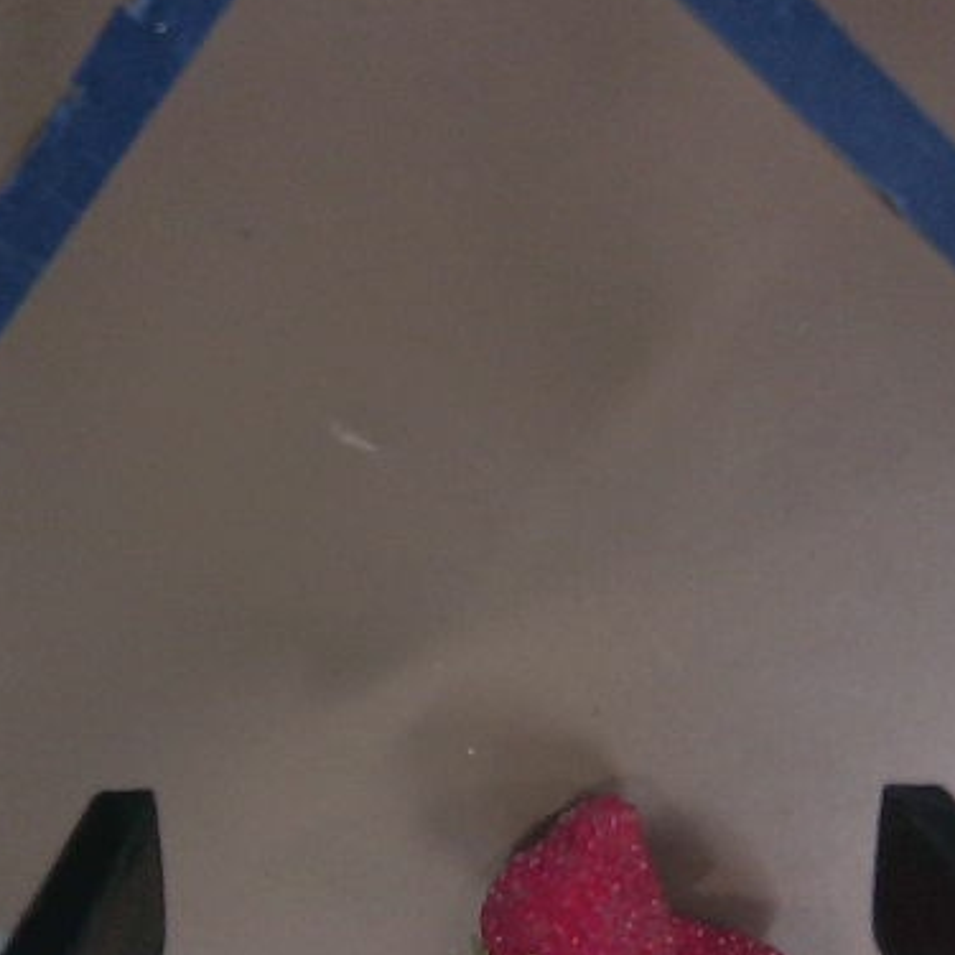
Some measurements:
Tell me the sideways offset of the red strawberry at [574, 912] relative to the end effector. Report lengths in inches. 0.4 inches right
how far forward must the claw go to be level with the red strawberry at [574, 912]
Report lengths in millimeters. About 18 millimeters
